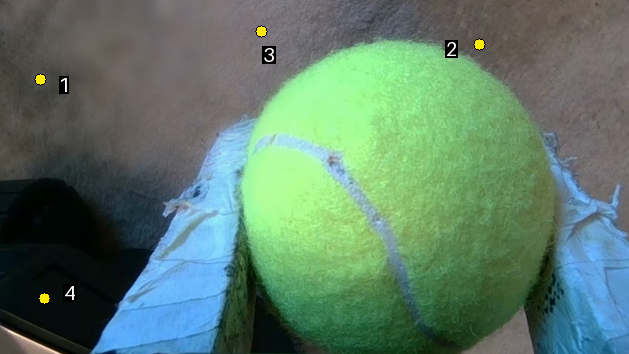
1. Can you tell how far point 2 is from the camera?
0.426 m
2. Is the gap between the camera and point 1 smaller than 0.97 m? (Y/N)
Y
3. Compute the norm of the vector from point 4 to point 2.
0.404 m
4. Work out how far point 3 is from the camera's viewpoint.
0.439 m
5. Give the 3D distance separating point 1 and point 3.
0.230 m
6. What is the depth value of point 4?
0.304 m
